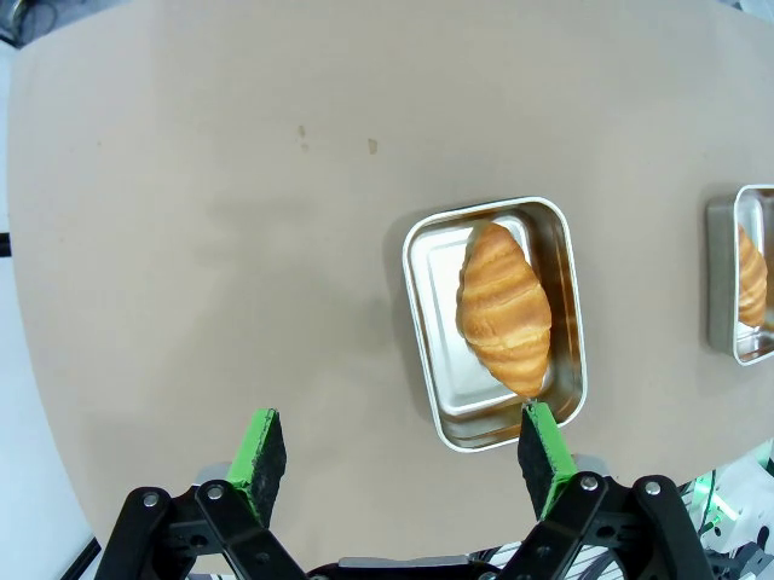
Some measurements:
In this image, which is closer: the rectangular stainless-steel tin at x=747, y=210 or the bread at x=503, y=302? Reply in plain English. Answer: The nearer one is the bread.
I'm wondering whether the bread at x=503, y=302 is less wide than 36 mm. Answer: Nope.
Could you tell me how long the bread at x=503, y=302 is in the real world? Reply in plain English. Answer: It comes to about 115 mm.
